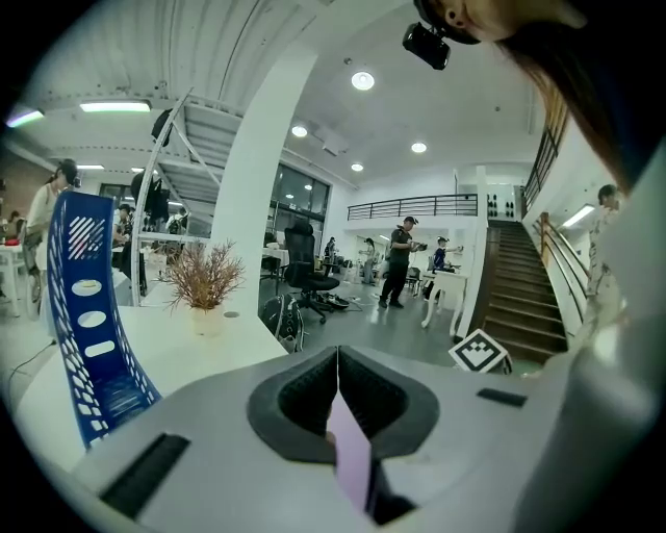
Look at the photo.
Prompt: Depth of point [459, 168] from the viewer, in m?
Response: about 4.54 metres

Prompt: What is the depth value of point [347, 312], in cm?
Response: about 213 centimetres

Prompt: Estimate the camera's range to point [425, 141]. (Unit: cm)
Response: about 423 centimetres

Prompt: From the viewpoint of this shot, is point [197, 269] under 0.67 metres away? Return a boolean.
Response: true

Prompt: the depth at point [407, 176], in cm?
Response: about 585 centimetres

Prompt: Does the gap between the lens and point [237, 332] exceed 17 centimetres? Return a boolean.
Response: true

